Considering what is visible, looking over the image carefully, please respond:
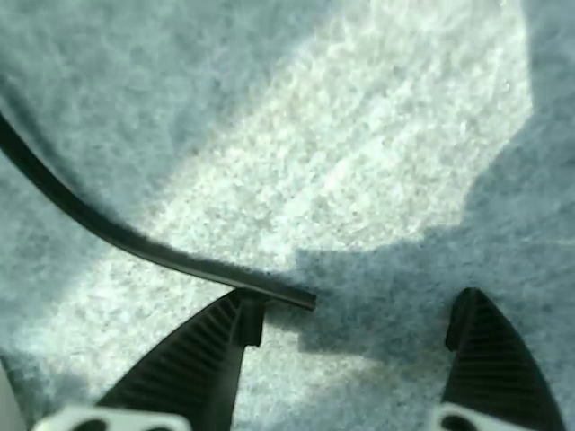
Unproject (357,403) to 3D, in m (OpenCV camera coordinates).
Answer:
(0.020, 0.062, 0.134)

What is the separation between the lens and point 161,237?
0.340 ft

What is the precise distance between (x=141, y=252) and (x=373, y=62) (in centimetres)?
7.2

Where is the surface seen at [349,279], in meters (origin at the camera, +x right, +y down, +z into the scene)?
(0.014, 0.017, 0.109)

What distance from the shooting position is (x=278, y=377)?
5.02 inches

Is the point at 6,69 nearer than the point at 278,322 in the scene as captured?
Yes

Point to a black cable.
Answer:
[118, 235]

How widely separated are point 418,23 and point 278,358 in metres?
0.097

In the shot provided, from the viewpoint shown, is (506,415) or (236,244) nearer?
(506,415)

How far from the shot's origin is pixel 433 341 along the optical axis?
119 mm

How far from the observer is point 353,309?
0.114 metres

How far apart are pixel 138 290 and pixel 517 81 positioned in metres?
0.105

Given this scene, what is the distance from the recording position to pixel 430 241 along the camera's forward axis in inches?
4.05

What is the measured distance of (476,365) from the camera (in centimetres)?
8.7

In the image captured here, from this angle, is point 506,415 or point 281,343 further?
point 281,343

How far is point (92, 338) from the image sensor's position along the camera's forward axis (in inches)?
4.72

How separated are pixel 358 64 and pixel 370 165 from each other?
0.074 ft

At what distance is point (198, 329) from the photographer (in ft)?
0.307
